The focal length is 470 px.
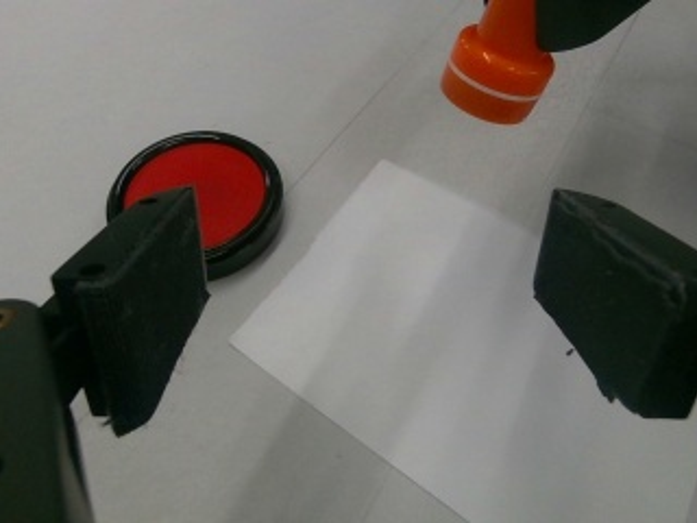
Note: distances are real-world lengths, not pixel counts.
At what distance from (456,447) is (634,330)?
9.7 cm

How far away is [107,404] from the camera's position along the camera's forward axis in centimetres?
6.9

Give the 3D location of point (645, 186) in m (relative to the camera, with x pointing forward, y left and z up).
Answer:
(0.211, -0.132, 0.033)

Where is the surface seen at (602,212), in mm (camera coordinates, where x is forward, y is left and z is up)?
(78, -42, 8)

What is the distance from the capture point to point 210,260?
0.171m

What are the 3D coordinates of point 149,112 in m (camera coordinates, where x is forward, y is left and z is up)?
(0.228, 0.097, 0.073)

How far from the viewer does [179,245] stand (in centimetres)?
8.4

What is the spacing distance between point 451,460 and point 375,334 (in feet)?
0.158

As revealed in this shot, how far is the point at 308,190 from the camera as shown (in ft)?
0.671

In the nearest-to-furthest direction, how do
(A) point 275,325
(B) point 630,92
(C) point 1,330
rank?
(C) point 1,330, (A) point 275,325, (B) point 630,92

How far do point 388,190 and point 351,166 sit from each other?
0.021 metres

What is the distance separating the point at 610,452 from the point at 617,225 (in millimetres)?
111

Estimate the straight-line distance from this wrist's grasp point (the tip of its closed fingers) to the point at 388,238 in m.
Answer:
0.086

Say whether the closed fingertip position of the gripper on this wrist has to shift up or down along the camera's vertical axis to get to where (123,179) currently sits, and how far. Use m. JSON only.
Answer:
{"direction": "up", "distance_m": 0.028}

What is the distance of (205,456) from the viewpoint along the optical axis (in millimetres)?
147

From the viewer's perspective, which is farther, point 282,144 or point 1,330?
point 282,144

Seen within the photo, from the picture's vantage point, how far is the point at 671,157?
221 millimetres

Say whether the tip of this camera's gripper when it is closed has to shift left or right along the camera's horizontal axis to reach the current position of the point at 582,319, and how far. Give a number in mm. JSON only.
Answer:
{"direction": "right", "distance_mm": 36}

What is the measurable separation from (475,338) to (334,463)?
0.215 ft

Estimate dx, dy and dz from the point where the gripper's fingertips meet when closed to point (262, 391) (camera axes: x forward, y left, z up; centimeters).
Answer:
(5.1, 3.2, -4.8)

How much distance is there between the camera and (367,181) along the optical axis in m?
0.208

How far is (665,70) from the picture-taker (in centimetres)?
25.5

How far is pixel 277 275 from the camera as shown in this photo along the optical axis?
182 mm

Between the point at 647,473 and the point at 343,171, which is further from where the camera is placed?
the point at 343,171

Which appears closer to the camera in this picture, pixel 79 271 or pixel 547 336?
pixel 79 271

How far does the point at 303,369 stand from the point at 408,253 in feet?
0.203

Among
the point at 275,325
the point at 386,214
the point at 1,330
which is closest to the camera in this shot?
the point at 1,330
